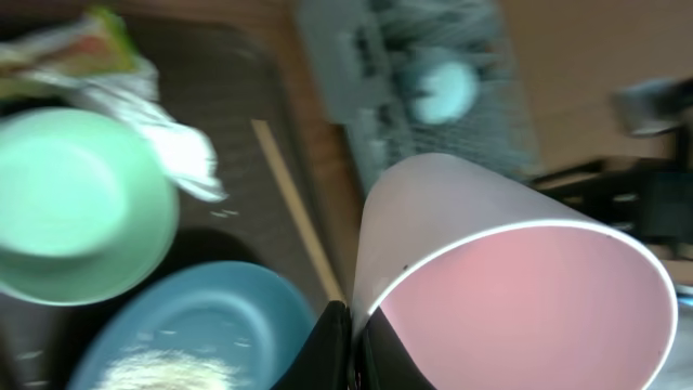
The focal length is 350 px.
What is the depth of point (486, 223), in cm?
6.7
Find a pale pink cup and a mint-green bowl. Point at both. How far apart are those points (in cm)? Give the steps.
Pale pink cup: at (535, 310), depth ≈ 10.5 cm
Mint-green bowl: at (90, 199), depth ≈ 26.0 cm
Gap in the image plane ≈ 25.1 cm
Depth gap = 26.0 - 10.5 = 15.5 cm
Total distance = √(gap in the image plane² + depth gap²) = √(25.1² + 15.5²) = 29.5 cm
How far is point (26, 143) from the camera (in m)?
0.22
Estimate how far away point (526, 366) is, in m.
0.10
